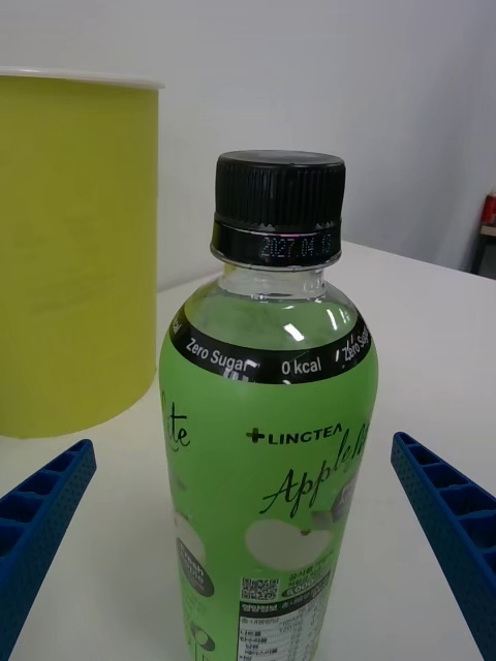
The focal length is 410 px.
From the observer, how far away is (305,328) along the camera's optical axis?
9.5cm

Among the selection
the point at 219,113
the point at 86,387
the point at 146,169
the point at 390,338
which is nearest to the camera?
the point at 146,169

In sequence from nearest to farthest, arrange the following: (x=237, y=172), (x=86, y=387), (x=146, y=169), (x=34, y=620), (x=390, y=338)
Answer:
(x=237, y=172) < (x=34, y=620) < (x=146, y=169) < (x=86, y=387) < (x=390, y=338)

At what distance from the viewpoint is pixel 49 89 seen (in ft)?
0.617

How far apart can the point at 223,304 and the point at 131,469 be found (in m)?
0.214

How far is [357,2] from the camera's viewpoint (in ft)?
1.931

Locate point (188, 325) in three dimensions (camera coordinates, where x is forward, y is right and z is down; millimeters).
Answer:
(102, -15, -2)

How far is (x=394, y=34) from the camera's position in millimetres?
669

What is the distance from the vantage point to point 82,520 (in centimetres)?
24.0

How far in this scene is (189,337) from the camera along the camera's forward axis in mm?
100

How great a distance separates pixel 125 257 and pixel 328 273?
1.273ft

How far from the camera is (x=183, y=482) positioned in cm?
11.5

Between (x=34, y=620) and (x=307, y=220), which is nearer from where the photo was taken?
(x=307, y=220)

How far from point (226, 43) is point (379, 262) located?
37.3cm

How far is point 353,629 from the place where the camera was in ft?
0.625

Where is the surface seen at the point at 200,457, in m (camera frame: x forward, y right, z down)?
(0.103, -0.012, 0.032)

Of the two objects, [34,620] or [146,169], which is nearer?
[34,620]

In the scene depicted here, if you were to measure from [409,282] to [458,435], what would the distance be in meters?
0.315

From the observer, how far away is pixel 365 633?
0.189 metres

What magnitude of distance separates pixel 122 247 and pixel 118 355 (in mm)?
82

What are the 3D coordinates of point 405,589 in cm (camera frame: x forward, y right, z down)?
(20.7, 8.2, 13.2)

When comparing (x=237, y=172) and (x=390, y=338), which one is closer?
(x=237, y=172)

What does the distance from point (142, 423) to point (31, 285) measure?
0.134 m
